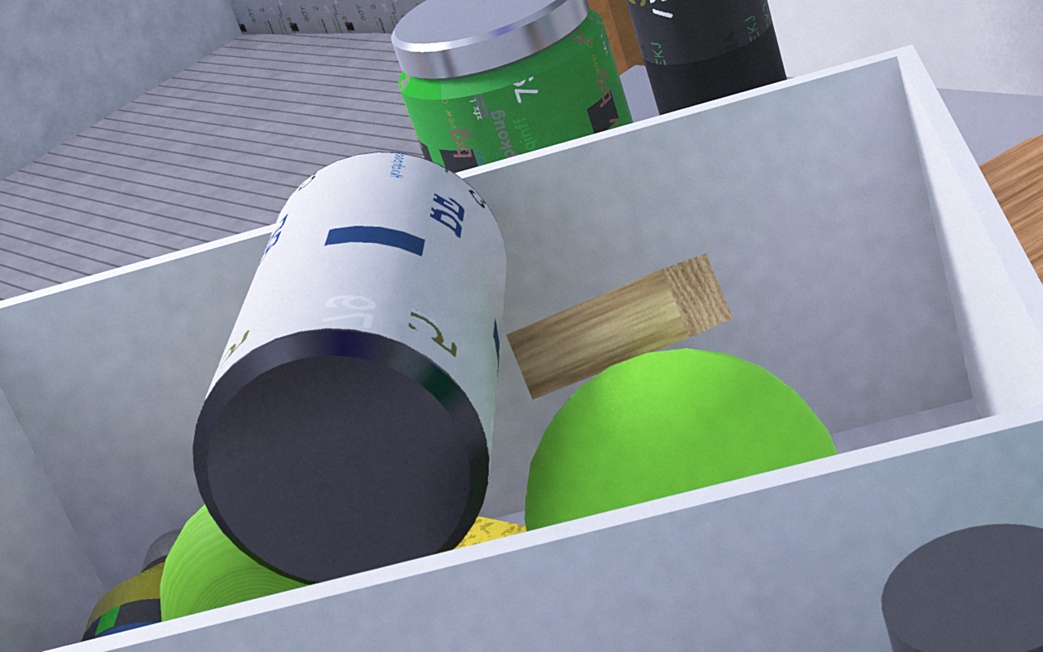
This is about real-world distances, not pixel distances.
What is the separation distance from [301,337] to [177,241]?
10.597 ft

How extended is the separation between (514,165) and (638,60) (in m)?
1.477

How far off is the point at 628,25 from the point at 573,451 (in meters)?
1.585

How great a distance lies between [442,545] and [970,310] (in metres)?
0.174

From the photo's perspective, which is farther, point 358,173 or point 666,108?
point 666,108

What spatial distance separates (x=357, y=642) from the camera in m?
0.358

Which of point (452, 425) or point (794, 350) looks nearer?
point (452, 425)

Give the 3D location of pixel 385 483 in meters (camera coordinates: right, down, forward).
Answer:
(-0.030, 0.035, 0.392)

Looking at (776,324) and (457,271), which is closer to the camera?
(457,271)

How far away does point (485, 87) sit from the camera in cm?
65.1

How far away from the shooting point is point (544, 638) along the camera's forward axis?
0.357 metres

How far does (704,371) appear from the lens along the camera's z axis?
0.415 meters

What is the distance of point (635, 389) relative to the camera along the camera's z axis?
412mm

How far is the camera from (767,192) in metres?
0.522

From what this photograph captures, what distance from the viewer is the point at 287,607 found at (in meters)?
0.354

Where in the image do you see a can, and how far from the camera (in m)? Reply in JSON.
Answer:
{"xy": [359, 375], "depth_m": 0.381}

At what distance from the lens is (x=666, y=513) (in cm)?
34.2

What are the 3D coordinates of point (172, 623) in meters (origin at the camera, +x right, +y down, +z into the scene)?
(-0.071, 0.060, 0.361)
